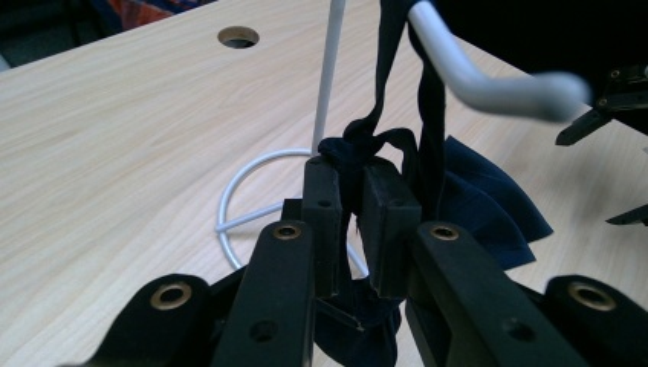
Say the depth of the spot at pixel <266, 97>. Approximately 34.7 centimetres.
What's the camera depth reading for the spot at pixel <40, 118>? Approximately 28.7 centimetres.
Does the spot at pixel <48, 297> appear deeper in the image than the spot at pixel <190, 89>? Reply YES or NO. NO.
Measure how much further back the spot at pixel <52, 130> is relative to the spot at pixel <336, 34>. Approximately 14.2 centimetres.
